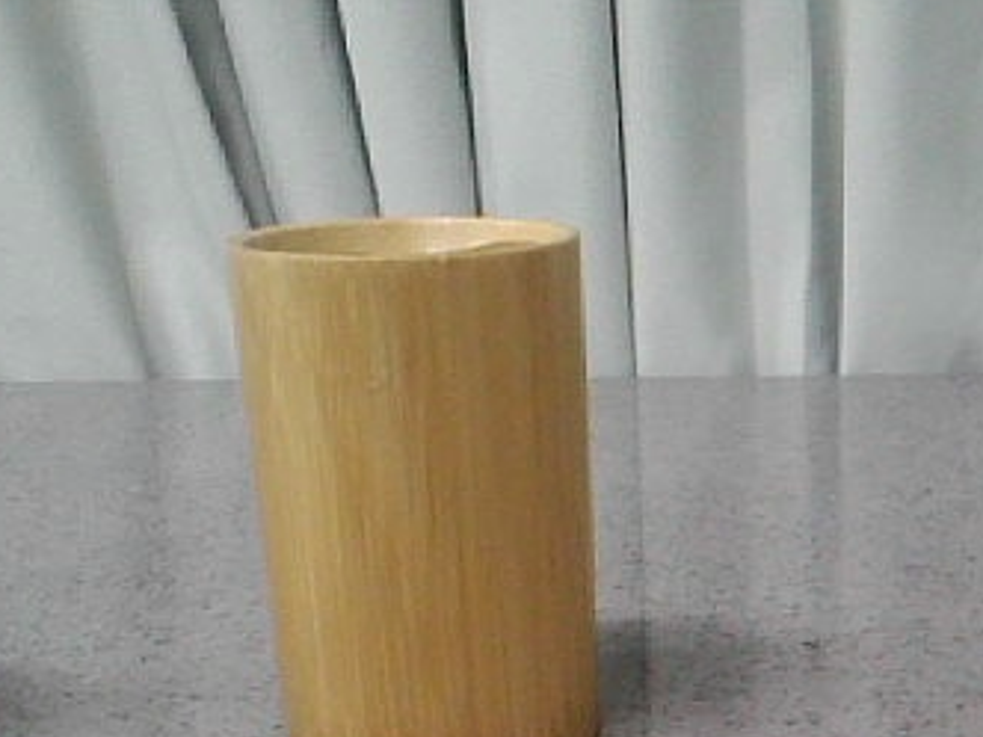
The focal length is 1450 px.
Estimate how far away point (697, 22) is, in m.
0.719
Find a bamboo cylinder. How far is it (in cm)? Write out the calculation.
Pixel: (410, 347)
Opposite edges: (262, 517), (590, 501)
Span in pixels = sqrt((590 - 262)**2 + (517 - 501)**2) = 328 px
Actual span ~ 7.6 cm
Depth = focal length * actual span / span in pixels = 1450 * 7.6 / 328 = 33.6 cm
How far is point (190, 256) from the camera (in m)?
0.767
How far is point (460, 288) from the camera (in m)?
0.313
